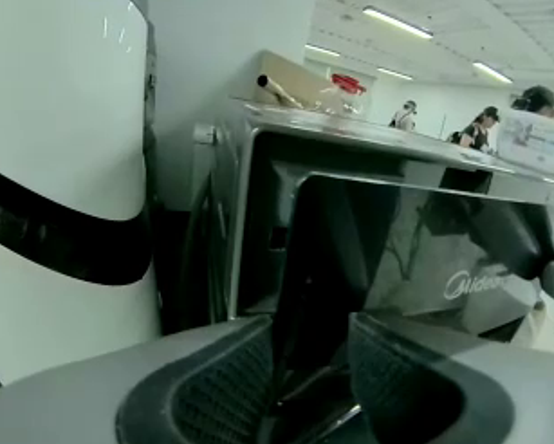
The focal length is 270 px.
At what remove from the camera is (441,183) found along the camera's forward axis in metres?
0.180

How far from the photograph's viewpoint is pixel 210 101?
4.541ft

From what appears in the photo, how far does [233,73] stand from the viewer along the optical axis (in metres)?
1.355

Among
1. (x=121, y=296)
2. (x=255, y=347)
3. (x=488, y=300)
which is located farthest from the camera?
(x=121, y=296)

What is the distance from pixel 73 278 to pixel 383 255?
0.341 m

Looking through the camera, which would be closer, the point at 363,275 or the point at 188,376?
the point at 188,376

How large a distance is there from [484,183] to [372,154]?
12.0cm

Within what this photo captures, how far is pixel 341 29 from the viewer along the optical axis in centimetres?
375.6

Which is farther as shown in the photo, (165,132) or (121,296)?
(165,132)

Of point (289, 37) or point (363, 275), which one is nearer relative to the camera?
point (363, 275)

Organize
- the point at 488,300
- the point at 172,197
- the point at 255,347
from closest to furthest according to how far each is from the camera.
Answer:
the point at 255,347 < the point at 488,300 < the point at 172,197

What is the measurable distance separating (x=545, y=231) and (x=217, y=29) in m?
1.549

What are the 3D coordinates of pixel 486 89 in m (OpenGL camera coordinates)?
(4.205, 2.646, -4.129)

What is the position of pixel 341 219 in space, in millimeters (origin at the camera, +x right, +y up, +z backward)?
(26, 1, -105)

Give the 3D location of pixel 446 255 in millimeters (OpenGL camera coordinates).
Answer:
(81, -18, -116)

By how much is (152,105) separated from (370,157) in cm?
114.7

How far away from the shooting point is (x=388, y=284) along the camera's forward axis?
0.115 meters

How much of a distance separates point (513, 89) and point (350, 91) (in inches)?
221.01

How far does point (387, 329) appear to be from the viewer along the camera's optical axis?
93 mm

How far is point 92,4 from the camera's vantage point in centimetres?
20.8

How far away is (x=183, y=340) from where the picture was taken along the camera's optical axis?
95mm

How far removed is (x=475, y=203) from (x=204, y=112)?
1499 mm

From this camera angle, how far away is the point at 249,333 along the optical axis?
0.104 metres
